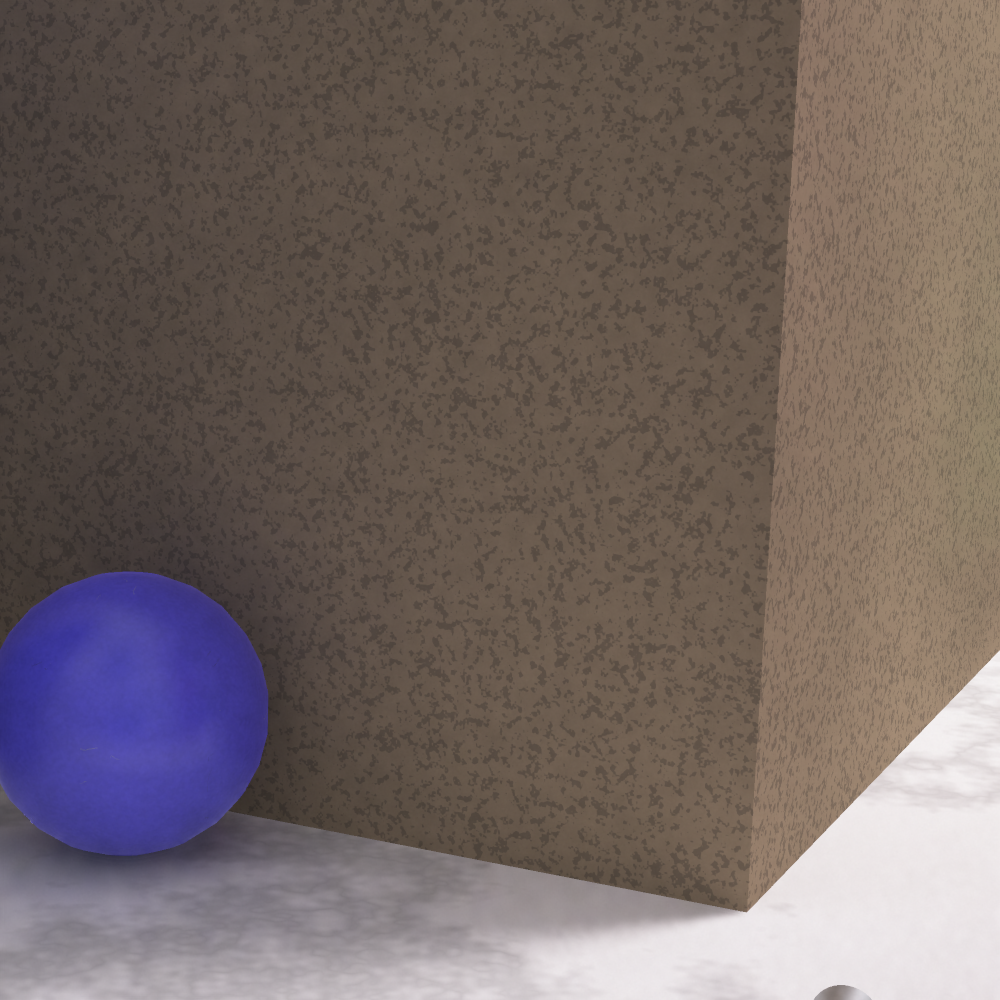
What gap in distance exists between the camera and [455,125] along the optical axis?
12.20 inches

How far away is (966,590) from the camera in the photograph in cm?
42.9

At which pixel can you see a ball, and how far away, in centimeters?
[129,713], 30.2 centimeters

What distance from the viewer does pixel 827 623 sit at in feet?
1.092

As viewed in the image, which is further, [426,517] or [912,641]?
[912,641]

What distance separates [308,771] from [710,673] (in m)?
0.071

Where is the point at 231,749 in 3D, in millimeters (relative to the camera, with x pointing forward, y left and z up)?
(311, 39, -37)

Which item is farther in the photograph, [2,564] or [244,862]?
[2,564]

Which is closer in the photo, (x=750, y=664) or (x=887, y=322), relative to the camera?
(x=750, y=664)

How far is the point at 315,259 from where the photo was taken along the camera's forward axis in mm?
323

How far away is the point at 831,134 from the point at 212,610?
115 mm

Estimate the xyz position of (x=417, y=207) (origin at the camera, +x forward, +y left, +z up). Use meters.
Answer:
(0.314, 0.012, 0.043)

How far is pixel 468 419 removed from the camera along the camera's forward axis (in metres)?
0.316

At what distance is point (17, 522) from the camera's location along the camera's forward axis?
1.162 ft

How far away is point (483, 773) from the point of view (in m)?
0.324

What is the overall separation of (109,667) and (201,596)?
0.022m

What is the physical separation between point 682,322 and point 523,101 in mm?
39

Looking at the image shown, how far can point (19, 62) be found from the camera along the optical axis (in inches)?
13.39
